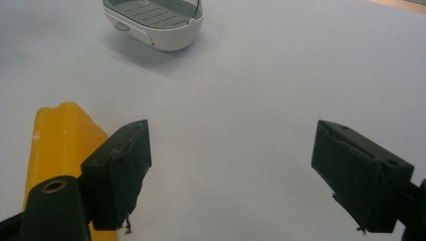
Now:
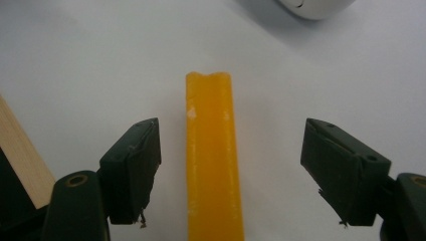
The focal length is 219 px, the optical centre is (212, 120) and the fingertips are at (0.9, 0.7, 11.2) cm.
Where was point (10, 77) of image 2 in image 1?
out of view
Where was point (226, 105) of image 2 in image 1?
[66, 124]
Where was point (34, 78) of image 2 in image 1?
out of view
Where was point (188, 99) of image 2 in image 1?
[36, 127]
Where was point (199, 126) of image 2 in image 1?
[43, 145]
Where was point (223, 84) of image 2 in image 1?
[66, 110]
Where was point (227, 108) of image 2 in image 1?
[67, 126]
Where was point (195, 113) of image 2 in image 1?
[39, 136]
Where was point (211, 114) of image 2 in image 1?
[55, 134]
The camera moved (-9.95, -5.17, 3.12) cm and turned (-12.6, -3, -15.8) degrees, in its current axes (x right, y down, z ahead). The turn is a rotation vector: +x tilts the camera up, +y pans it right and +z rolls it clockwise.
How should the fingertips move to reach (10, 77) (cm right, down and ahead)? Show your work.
Same point in image 1: out of view, so can't triangulate
Estimated depth ~ 20.6 cm
Right of the camera ~ -19.2 cm
Down from the camera ~ -4.0 cm
Offset = (right, down, depth) - fingertips = (-19.2, -4.0, 20.6) - (0.9, 0.7, 11.2) = (-20.1, -4.7, 9.4) cm
Between the fingers? no
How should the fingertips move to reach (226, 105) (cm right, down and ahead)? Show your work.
Same point in image 1: (66, 124)
Lens distortion: small
Without the rotation = (66, 124) rotated by (12.6, 3, 15.8) degrees = (88, 37)
Disparity in x = 88 - 226 = -138 px
Pixels from centre = 88 - 212 = -124 px
Depth = (focal length * move right - pixels from centre * move ahead) / disparity = (219 * (-9.95) - (-124) * 3.12) / (-138) = (-2179.05 - (-386.88)) / (-138) = -1792.17 / (-138) = 13.0 cm
Right of the camera = (x - centre x) * depth / focal length = (226 - 212) * 13.0 / 219 = 0.8 cm
Down from the camera = (y - centre y) * depth / focal length = (105 - 120) * 13.0 / 219 = -0.9 cm
Offset = (right, down, depth) - fingertips = (0.8, -0.9, 13.0) - (0.9, 0.7, 11.2) = (-0.1, -1.6, 1.8) cm
Between the fingers? no
